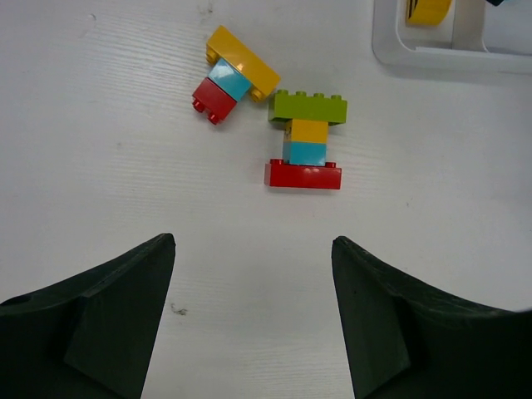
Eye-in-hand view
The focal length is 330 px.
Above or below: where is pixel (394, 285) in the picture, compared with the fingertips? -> below
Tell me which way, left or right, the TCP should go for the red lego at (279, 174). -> right
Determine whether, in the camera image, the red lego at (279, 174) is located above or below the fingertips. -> above
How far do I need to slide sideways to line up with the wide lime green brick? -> 2.5cm right
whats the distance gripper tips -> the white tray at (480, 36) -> roughly 28.6cm
